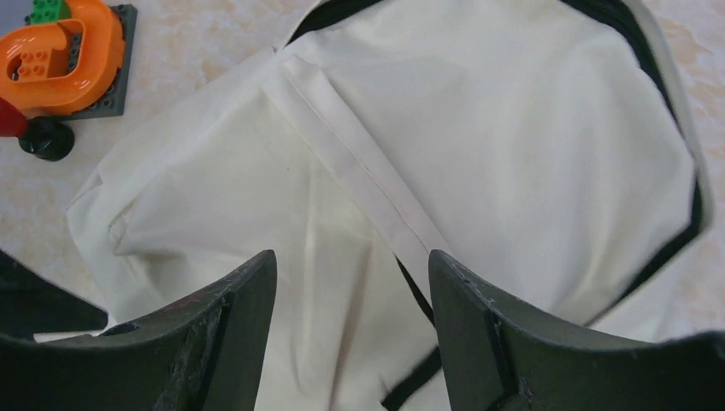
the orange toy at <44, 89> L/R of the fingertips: left
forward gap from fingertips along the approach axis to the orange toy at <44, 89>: 0.24 m
